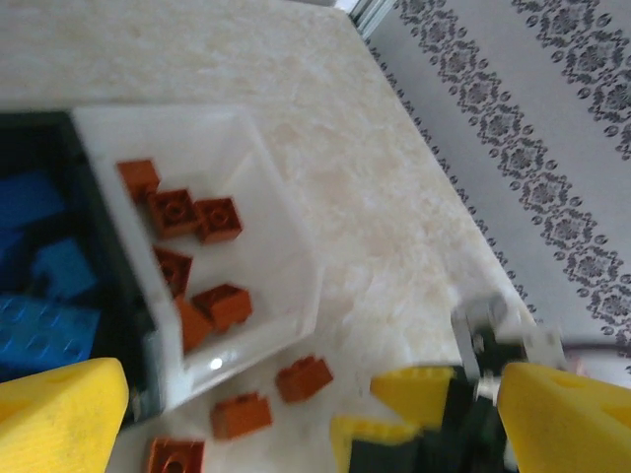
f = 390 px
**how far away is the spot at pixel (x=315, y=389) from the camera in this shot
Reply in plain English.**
The spot at pixel (x=315, y=389) has a depth from the camera of 283 millimeters.

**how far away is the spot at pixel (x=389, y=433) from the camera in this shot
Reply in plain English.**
The spot at pixel (x=389, y=433) has a depth from the camera of 215 millimeters.

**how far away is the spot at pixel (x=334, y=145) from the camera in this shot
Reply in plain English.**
The spot at pixel (x=334, y=145) has a depth from the camera of 466 millimeters.

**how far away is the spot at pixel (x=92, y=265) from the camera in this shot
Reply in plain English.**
The spot at pixel (x=92, y=265) has a depth from the camera of 221 millimeters.

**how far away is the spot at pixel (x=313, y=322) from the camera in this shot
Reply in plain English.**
The spot at pixel (x=313, y=322) has a depth from the camera of 297 millimeters.

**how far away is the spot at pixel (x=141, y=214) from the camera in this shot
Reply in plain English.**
The spot at pixel (x=141, y=214) has a depth from the camera of 296 millimeters.

